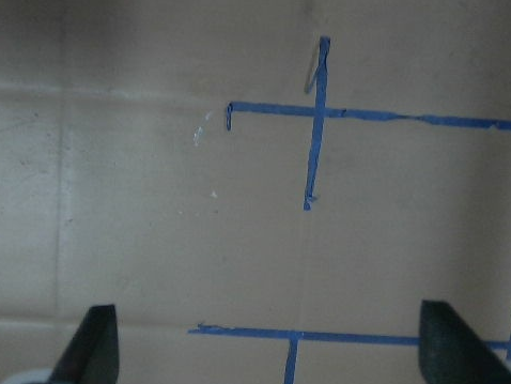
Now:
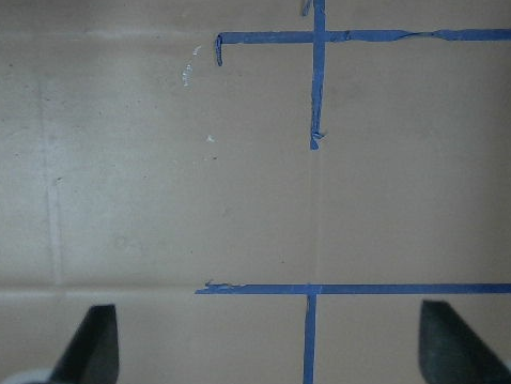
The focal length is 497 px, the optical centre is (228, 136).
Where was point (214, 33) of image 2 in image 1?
[226, 101]
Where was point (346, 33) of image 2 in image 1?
[343, 111]
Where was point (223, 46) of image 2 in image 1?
[233, 113]
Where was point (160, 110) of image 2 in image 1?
[171, 166]
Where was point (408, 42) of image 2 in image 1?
[397, 123]
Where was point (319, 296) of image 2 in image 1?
[300, 342]
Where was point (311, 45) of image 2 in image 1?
[312, 119]
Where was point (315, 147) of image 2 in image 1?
[308, 208]
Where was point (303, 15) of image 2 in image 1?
[306, 92]
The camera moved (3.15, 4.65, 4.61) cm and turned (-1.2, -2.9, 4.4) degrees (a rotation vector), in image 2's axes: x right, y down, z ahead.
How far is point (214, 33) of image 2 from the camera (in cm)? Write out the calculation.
Match in image 1: (226, 101)
Lens distortion: small
Without the rotation = (226, 101) rotated by (1.2, 2.9, -4.4) degrees = (248, 90)
Parallax in y = 90 - 33 = 57 px
Pixels from centre = 90 - 136 = -46 px
Depth = (focal length × move down - pixels from centre × move ahead) / parallax = (497 × 4.65 - (-46) × 4.61) / 57 = (2311.05 - (-212.06)) / 57 = 2523.11 / 57 = 44.3 cm
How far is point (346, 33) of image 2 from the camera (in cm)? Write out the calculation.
Match in image 1: (343, 111)
Lens distortion: small
Without the rotation = (343, 111) rotated by (1.2, 2.9, -4.4) degrees = (367, 90)
Parallax in y = 90 - 33 = 57 px
Pixels from centre = 90 - 136 = -46 px
Depth = (focal length × move down - pixels from centre × move ahead) / parallax = (497 × 4.65 - (-46) × 4.61) / 57 = (2311.05 - (-212.06)) / 57 = 2523.11 / 57 = 44.3 cm
